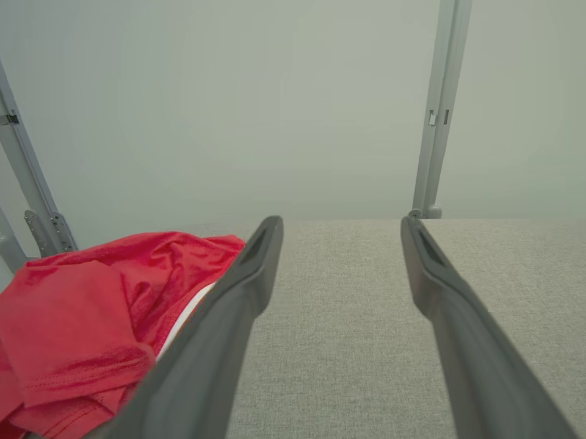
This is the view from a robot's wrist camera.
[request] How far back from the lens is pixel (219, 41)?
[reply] 24.9 inches
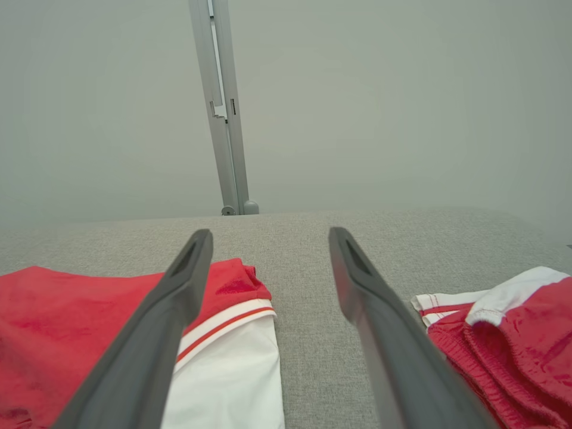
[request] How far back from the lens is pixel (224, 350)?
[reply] 8.6 inches
